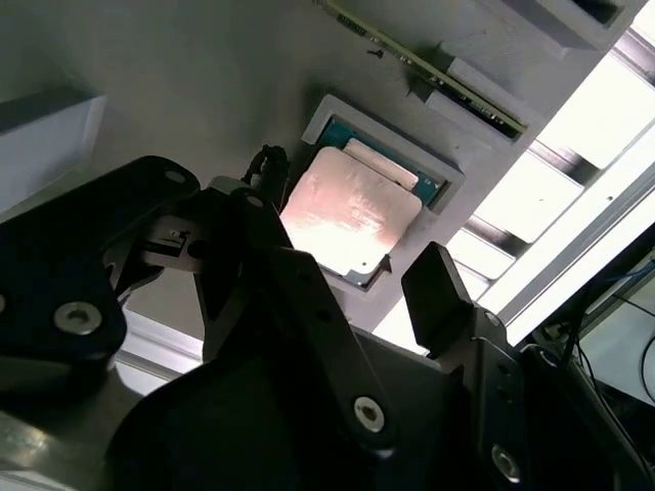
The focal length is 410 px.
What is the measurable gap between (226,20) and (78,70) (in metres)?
0.056

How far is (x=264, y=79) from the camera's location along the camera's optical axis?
13.9 centimetres

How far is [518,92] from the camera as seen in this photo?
0.456 feet

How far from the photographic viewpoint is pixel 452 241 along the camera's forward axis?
0.580 ft

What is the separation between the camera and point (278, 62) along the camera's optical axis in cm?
13.7

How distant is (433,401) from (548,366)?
1.79 inches

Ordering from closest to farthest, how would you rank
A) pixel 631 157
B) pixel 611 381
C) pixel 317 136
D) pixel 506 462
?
1. pixel 506 462
2. pixel 317 136
3. pixel 631 157
4. pixel 611 381

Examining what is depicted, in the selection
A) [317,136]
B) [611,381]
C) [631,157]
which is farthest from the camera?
[611,381]

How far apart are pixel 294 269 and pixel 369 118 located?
0.216ft

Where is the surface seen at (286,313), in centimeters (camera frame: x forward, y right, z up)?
(8.1, -0.8, -1.4)

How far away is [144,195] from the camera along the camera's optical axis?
0.312ft

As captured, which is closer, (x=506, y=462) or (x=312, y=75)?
(x=506, y=462)

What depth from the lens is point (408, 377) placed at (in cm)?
8.6

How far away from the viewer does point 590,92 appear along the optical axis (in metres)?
0.144

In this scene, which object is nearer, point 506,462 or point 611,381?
point 506,462

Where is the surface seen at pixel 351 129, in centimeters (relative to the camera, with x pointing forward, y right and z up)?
(13.6, 0.8, 3.8)

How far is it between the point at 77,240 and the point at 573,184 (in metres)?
0.173

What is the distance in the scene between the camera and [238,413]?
64 millimetres

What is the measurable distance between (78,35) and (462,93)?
12.6 cm

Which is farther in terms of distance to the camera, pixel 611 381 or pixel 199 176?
pixel 611 381

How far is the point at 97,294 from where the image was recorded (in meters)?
0.067

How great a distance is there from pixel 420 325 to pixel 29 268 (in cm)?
11.1

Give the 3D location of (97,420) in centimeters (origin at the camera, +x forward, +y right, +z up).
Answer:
(5.9, -3.3, -2.6)
